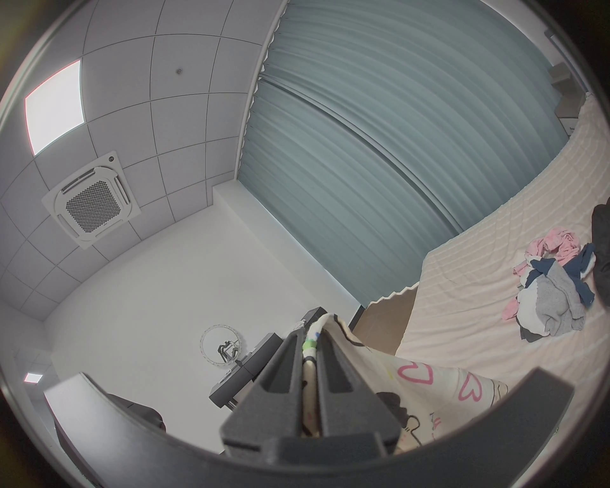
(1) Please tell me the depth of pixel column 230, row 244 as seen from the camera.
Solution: About 2.34 metres
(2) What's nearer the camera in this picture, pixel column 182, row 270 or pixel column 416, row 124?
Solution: Pixel column 416, row 124
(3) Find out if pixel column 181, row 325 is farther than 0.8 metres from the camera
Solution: Yes
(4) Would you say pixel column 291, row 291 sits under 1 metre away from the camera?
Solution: No
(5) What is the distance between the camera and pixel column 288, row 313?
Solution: About 2.15 metres
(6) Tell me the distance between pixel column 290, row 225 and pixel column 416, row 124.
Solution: About 1.85 metres
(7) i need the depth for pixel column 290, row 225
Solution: About 2.31 metres
